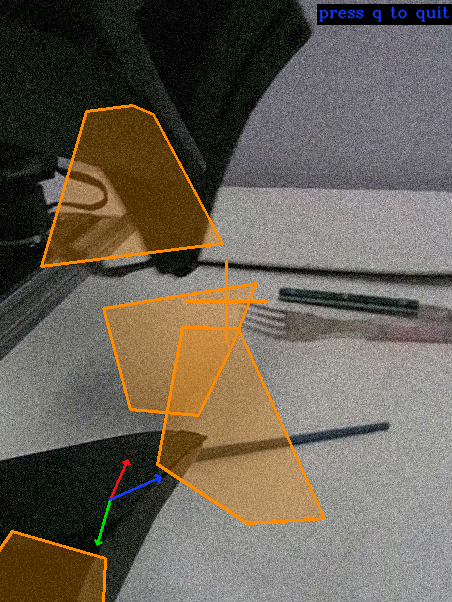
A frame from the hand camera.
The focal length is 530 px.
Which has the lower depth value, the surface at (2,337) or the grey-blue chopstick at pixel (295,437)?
grey-blue chopstick at pixel (295,437)
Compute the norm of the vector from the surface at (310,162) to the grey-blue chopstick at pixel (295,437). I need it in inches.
21.4
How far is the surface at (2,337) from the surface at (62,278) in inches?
4.1
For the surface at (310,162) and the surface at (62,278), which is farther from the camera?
surface at (310,162)
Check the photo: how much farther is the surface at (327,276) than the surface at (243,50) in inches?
10.8
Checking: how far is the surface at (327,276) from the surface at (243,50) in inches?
11.7
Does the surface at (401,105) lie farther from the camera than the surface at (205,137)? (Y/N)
Y.
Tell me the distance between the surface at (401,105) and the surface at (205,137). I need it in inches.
22.5
